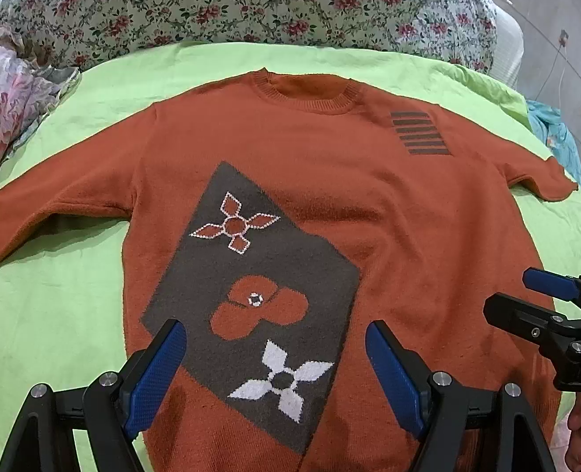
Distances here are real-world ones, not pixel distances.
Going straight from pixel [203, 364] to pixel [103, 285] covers 12.3 cm.
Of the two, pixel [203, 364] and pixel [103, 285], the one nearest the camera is pixel [203, 364].
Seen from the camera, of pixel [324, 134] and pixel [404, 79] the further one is pixel [404, 79].
